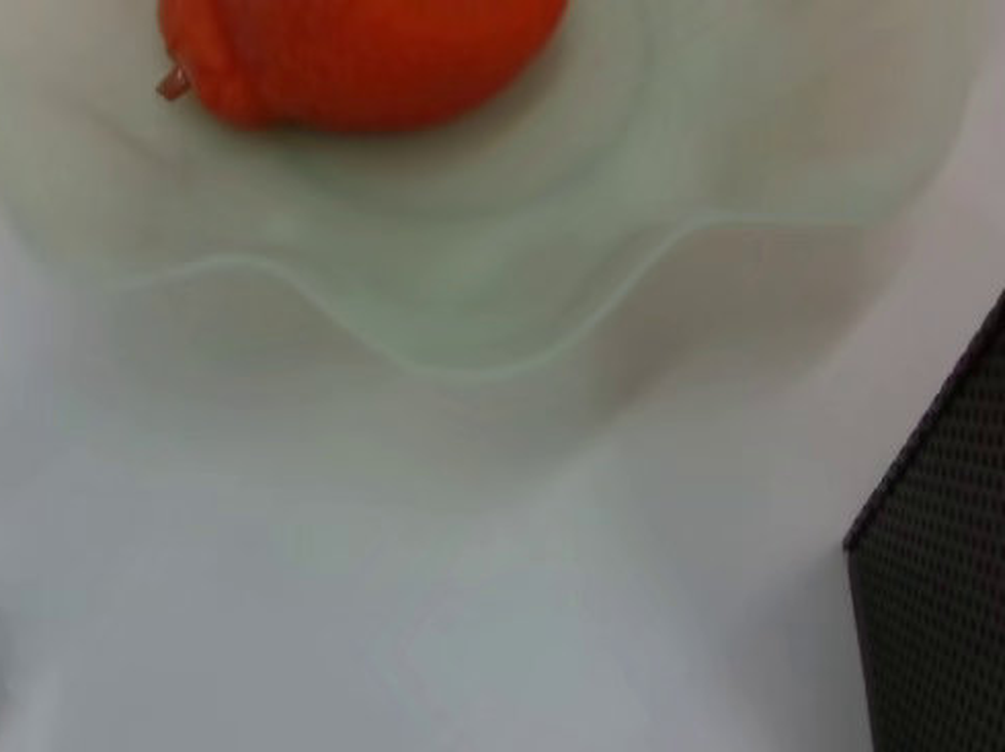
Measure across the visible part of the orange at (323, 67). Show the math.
Actual span: about 7.4 cm
Opposite edges: (173, 67), (528, 67)
Apparent span = 528 - 173 = 355 px
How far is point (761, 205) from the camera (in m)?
0.258
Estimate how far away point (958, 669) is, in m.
0.173
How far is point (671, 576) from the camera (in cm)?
22.9
